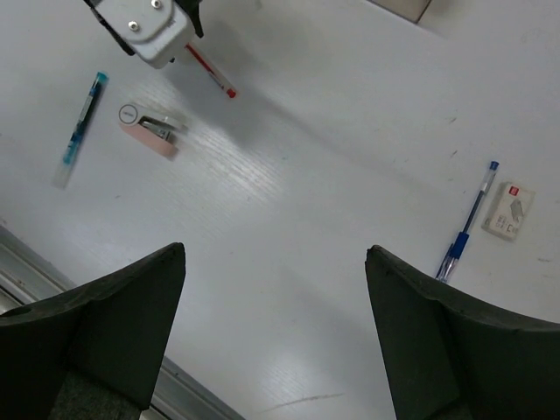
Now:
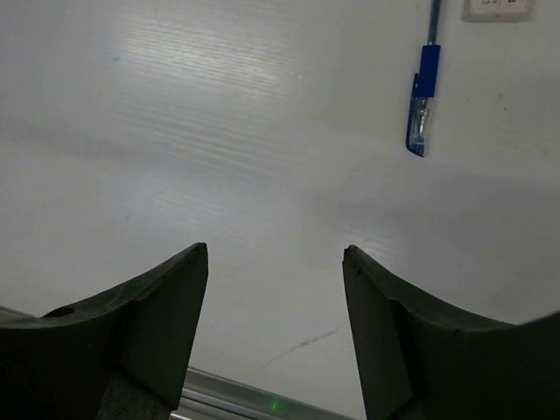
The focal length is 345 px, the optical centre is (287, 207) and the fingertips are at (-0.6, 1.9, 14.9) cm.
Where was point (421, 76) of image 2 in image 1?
[455, 246]
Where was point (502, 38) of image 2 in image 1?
[499, 245]
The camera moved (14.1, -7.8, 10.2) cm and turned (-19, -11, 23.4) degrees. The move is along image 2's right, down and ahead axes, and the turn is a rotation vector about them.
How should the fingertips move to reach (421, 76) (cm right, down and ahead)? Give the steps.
Same point in image 1: (455, 246)
Lens distortion: small
With the camera's turn undone = (455, 246) rotated by (19, 11, -23.4) degrees = (535, 31)
Disparity in x = 535 - 421 = 114 px
Pixels from centre = 535 - 287 = 248 px
Depth = (focal length · move right - pixels from centre · move ahead) / disparity = (345 · 14.1 - 248 · 10.2) / 114 = (4864.5 - 2529.6) / 114 = 2334.9 / 114 = 20.5 cm
Right of the camera = (x - centre x) · depth / focal length = (421 - 287) · 20.5 / 345 = 8.0 cm
Down from the camera = (y - centre y) · depth / focal length = (76 - 207) · 20.5 / 345 = -7.8 cm
Offset = (right, down, depth) - fingertips = (8.0, -7.8, 20.5) - (-0.6, 1.9, 14.9) = (8.6, -9.7, 5.6) cm
If I closed now, would that point be between the fingertips? no
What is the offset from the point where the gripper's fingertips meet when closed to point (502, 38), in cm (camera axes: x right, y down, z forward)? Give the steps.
Same point in image 1: (499, 245)
Lens distortion: small
With the camera's turn undone = (499, 245) rotated by (19, 11, -23.4) degrees = (593, 3)
Disparity in x = 593 - 502 = 91 px
Pixels from centre = 593 - 287 = 306 px
Depth = (focal length · move right - pixels from centre · move ahead) / disparity = (345 · 14.1 - 306 · 10.2) / 91 = (4864.5 - 3121.2) / 91 = 1743.3 / 91 = 19.2 cm
Right of the camera ≈ 12.2 cm
Down from the camera ≈ -9.5 cm
Offset = (right, down, depth) - fingertips = (12.2, -9.5, 19.2) - (-0.6, 1.9, 14.9) = (12.8, -11.4, 4.3) cm
If I closed now, would that point be between the fingertips? no
